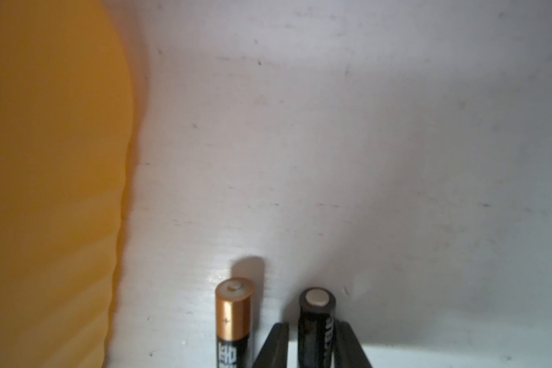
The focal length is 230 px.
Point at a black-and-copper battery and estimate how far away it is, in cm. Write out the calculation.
Position in the image: (233, 292)
Endpoints: (216, 342), (251, 342)
Apparent span = 251 - 216 = 35 px
Physical span ~ 1.2 cm
Depth = focal length * physical span / apparent span = 230 * 1.2 / 35 = 7.9 cm
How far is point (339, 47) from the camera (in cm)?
6.9
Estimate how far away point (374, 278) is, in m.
0.087
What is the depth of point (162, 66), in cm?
7.3
